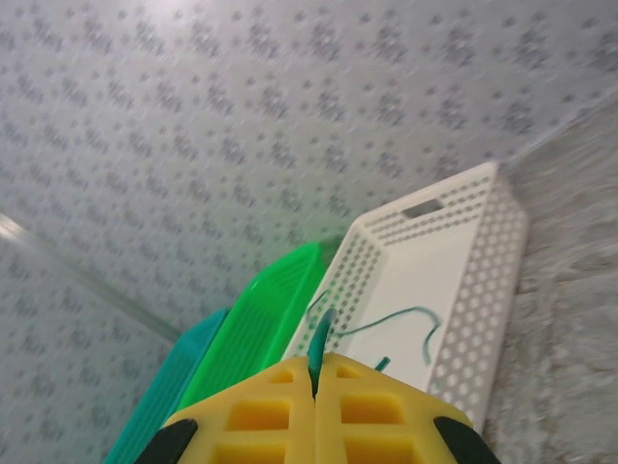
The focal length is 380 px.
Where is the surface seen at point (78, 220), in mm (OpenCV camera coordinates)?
(-499, -24, 824)

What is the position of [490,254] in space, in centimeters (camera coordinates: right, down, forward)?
(17.3, 2.1, 36.4)

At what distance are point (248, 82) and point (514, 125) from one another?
0.385 meters

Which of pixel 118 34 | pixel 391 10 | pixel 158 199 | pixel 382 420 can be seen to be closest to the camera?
pixel 382 420

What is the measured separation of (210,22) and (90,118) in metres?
0.294

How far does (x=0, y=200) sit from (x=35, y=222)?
8.2 centimetres

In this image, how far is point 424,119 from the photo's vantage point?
546 mm

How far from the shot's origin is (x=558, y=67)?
47.3cm

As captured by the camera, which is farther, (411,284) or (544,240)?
(411,284)

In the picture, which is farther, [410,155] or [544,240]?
[410,155]

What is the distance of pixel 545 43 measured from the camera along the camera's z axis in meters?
0.462

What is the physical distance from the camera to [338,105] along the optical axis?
0.559 m

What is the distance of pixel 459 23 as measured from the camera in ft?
1.532

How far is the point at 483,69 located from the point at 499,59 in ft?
0.070

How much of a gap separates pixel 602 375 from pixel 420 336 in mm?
188

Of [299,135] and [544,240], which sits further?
[299,135]

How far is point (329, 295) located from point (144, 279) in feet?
1.791

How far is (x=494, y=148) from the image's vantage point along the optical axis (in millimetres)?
550

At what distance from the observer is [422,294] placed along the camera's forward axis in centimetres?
48.6

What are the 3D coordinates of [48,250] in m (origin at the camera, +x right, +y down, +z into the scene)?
(-0.613, 0.043, 0.893)

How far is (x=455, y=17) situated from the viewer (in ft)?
1.524

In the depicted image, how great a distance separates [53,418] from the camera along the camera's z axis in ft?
2.457

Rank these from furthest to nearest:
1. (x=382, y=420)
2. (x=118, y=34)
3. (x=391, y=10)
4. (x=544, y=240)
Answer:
(x=118, y=34), (x=391, y=10), (x=544, y=240), (x=382, y=420)
